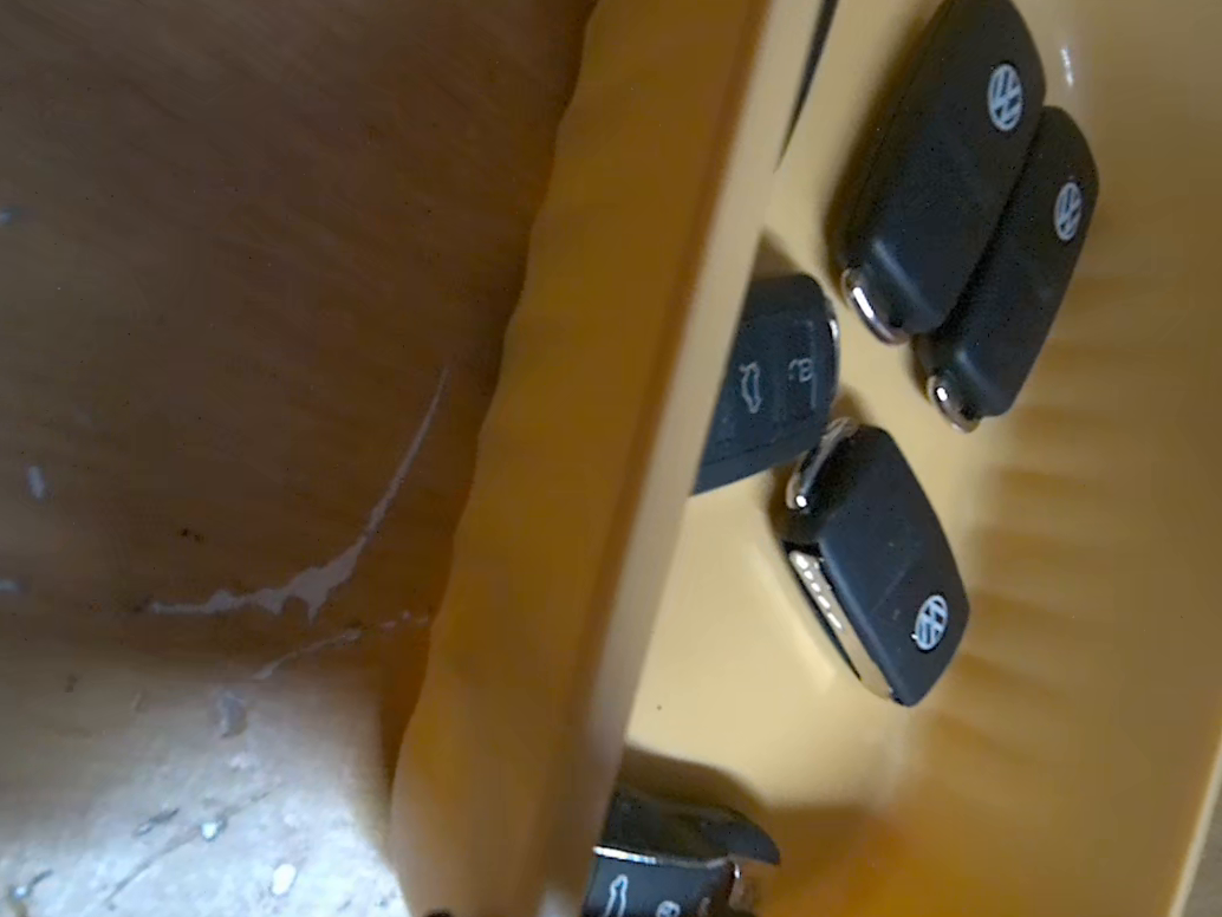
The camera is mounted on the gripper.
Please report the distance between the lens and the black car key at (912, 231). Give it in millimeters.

Somewhere near 160 millimeters.

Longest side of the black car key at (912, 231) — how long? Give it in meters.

Roughly 0.07 meters at its longest.

